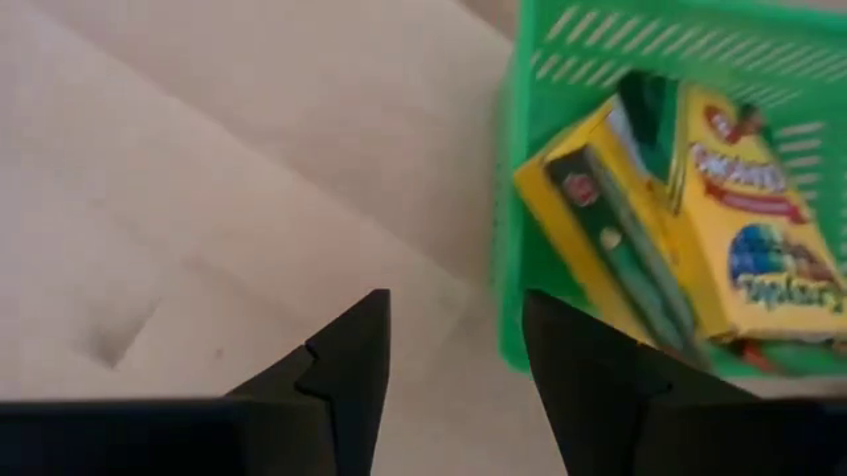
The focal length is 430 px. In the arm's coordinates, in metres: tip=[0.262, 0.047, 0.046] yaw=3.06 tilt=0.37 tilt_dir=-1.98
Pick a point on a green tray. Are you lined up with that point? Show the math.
Green tray: at (760, 50)
Going straight down, the gripper lands at: (428, 280)
Offset right in the picture ≈ 0.106 m
Offset up in the picture ≈ 0.080 m
Picture right, in the arm's axes = (cos(yaw), sin(yaw)) = (cos(3.06), sin(3.06)) = (-0.997, 0.082)
Picture up, in the arm's axes = (-sin(yaw), cos(yaw)) = (-0.082, -0.997)
Move = offset right · picture right + offset up · picture up = 0.106 · (-0.997, 0.082) + 0.080 · (-0.082, -0.997) = (-0.112, -0.071) m
Goal = tip + move = (0.262, 0.047) + (-0.112, -0.071) = (0.150, -0.024) m
Distance to move = √((-0.112)² + (-0.071)²) = 0.133 m
Lined up (within 0.02 m)? 0.133 ≥ 0.02, so no
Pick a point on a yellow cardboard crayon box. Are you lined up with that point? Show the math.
Yellow cardboard crayon box: at (663, 200)
Going straight down, the gripper lands at: (428, 280)
Offset right in the picture ≈ 0.071 m
Offset up in the picture ≈ 0.030 m
Picture right, in the arm's axes = (cos(yaw), sin(yaw)) = (cos(3.06), sin(3.06)) = (-0.997, 0.082)
Picture up, in the arm's axes = (-sin(yaw), cos(yaw)) = (-0.082, -0.997)
Move = offset right · picture right + offset up · picture up = 0.071 · (-0.997, 0.082) + 0.030 · (-0.082, -0.997) = (-0.073, -0.024) m
Goal = tip + move = (0.262, 0.047) + (-0.073, -0.024) = (0.189, 0.023) m
Distance to move = √((-0.073)² + (-0.024)²) = 0.077 m
Lined up (within 0.02 m)? 0.077 ≥ 0.02, so no
